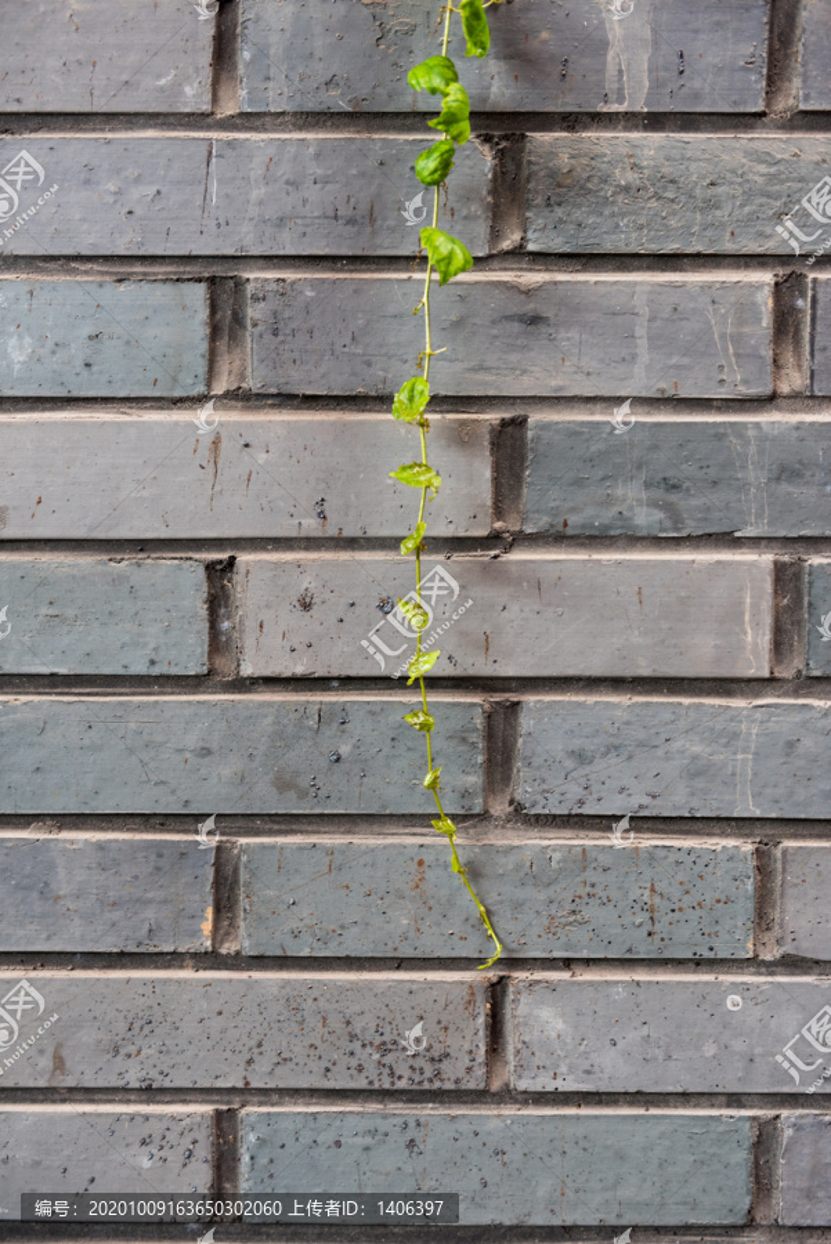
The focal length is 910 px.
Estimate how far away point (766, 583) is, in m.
0.414
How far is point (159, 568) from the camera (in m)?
0.415
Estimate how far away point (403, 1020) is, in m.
0.413
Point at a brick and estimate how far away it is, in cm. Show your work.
Position in the image: (505, 613)
Opposite edges: (244, 617), (766, 617)
Size in the image = 766 − 244 = 522 px
Physical size ≈ 23.8 cm
Depth = focal length × physical size ÷ size in the image = 910 × 23.8 ÷ 522 = 41.5 cm
